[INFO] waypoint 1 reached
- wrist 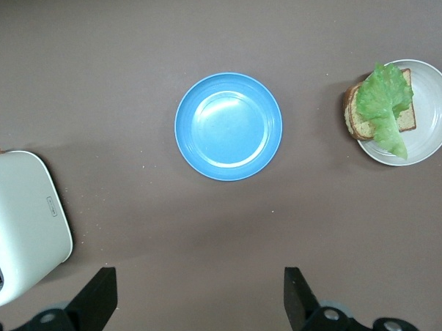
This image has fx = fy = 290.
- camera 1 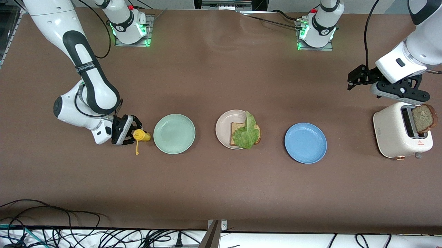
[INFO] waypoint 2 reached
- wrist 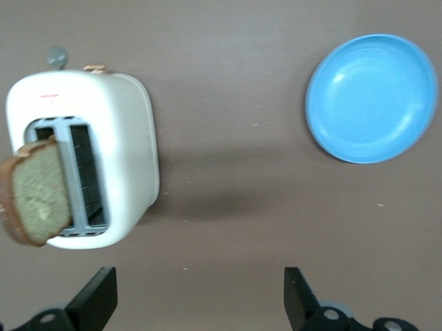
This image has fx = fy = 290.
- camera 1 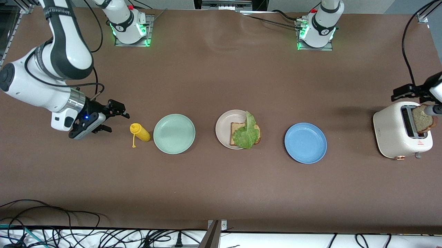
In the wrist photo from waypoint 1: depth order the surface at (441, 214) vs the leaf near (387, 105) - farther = The surface at (441, 214)
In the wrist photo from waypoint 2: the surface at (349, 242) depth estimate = 52.7 centimeters
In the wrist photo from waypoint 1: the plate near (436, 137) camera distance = 54.2 centimeters
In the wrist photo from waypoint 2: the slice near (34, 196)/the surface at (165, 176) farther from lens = The surface at (165, 176)
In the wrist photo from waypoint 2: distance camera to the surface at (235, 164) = 49.6 centimeters
